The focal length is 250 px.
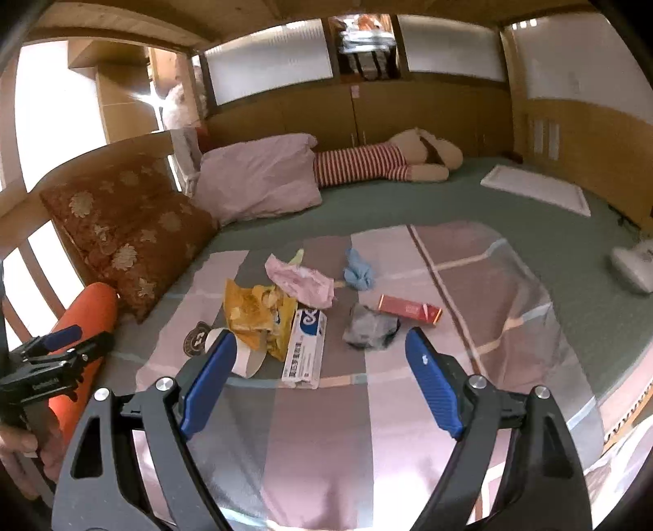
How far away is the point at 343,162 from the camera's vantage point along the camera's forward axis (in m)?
0.98

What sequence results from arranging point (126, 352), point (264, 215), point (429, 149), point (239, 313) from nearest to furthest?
point (239, 313) → point (126, 352) → point (264, 215) → point (429, 149)

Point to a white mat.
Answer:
(534, 190)

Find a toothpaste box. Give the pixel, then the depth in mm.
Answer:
(304,347), 342 mm

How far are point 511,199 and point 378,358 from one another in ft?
2.52

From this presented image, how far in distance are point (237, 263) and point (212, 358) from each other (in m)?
0.56

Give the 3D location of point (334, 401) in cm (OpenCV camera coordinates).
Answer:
(1.3, 17.2, 28.5)

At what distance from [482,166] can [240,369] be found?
133.9cm

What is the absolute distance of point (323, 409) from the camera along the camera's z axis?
27.9 centimetres

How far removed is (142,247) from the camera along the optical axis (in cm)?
51.3

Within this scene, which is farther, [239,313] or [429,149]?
[429,149]

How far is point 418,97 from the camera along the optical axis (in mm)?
1086

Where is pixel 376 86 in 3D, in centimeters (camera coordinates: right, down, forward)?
(28.4, -95.9, 107.6)

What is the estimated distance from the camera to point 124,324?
0.47 metres

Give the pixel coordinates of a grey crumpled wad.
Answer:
(369, 329)

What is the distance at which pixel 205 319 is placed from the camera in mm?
459

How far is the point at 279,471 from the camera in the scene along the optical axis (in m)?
0.21

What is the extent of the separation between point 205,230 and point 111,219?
320 millimetres

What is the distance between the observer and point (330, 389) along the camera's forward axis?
302 mm

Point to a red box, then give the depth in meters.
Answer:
(407, 307), 0.331 meters

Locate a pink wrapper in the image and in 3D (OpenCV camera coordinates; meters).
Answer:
(300, 282), at (-0.038, 0.026, 0.408)

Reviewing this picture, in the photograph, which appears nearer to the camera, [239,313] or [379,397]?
[379,397]
